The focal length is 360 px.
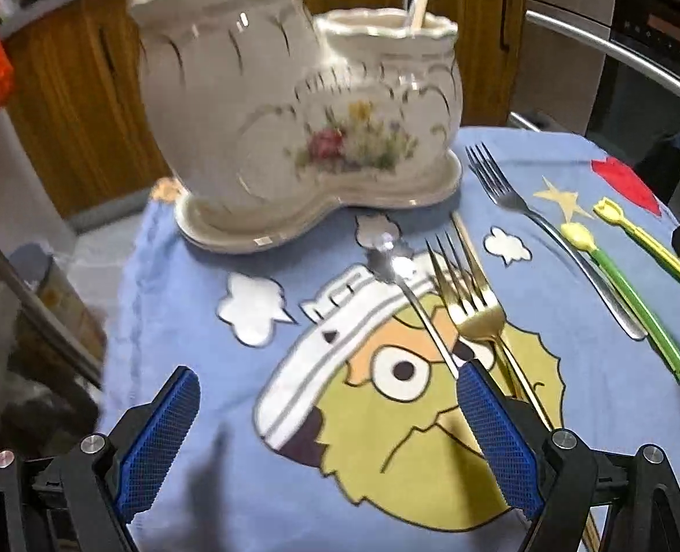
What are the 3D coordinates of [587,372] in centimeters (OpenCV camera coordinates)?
(12.9, 5.0, 14.7)

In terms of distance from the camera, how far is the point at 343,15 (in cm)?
17.4

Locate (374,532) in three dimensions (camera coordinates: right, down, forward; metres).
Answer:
(0.014, 0.097, 0.110)

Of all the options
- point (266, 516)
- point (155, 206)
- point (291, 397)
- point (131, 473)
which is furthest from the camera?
point (155, 206)

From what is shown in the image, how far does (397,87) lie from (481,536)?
199 mm

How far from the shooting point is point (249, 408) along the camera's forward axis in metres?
0.146

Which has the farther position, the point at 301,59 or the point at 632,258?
the point at 632,258

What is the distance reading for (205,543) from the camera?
0.104 meters

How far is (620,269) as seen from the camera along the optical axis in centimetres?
18.9

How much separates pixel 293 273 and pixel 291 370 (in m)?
0.059

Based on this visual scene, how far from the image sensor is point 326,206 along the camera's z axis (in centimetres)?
19.8

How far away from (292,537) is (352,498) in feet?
0.094

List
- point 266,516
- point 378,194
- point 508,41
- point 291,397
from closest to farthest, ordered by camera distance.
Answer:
1. point 266,516
2. point 291,397
3. point 378,194
4. point 508,41

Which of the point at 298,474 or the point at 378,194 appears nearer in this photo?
the point at 298,474

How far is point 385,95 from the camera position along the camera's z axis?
0.502 feet

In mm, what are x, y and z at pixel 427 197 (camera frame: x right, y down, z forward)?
(52, -46, 203)

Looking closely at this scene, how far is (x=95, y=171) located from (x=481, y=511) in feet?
3.919

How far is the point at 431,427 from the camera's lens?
13.9 centimetres

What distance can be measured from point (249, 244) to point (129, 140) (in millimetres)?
965

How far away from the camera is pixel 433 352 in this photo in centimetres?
16.3

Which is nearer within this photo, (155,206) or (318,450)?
(318,450)

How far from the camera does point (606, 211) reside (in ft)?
0.745

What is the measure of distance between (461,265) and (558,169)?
161 millimetres
